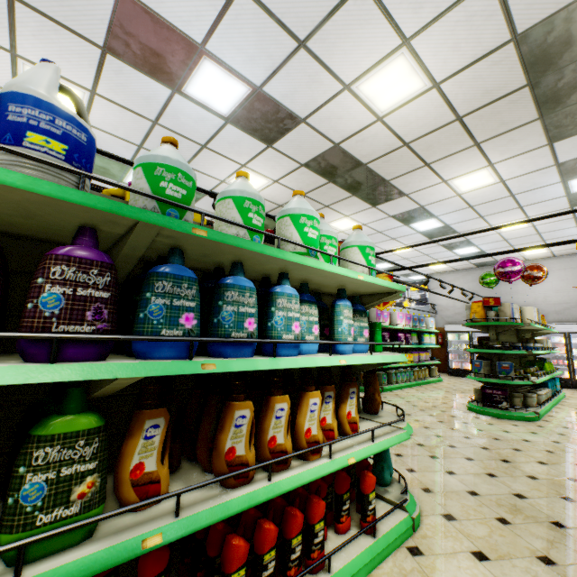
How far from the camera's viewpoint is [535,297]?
1186cm

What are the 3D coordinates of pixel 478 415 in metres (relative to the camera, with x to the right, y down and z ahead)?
(3.94, 2.63, 6.00)

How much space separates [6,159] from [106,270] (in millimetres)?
463

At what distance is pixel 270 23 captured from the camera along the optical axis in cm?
332

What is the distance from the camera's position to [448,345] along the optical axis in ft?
44.1

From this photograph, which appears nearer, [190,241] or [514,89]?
[190,241]

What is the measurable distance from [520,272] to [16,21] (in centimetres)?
1092

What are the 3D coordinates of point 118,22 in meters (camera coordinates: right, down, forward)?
(-1.97, -3.09, 3.35)

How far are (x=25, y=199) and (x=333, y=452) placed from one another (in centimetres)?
197

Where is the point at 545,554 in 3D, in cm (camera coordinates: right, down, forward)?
(182, 188, 204)

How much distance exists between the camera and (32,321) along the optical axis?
0.94m

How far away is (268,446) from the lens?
1.52 meters

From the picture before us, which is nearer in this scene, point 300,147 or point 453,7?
point 453,7

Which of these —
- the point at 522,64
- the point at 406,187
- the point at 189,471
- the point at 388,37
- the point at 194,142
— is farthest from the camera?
the point at 406,187

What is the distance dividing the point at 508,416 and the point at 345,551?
5639 millimetres

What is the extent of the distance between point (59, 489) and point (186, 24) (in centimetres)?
446

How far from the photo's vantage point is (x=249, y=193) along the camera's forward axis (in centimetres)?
171

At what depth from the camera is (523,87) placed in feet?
13.2

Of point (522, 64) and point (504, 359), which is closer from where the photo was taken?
point (522, 64)

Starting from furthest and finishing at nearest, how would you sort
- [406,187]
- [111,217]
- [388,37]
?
[406,187], [388,37], [111,217]

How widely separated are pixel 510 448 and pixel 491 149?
16.5 feet

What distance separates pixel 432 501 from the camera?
2676mm

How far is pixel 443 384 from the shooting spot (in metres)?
10.3
